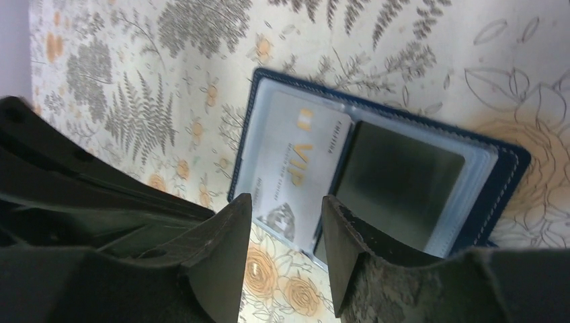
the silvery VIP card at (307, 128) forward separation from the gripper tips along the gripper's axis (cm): 4
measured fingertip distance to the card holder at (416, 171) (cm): 6
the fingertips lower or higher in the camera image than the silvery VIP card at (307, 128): lower
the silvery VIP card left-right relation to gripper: right
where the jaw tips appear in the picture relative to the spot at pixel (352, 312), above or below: above
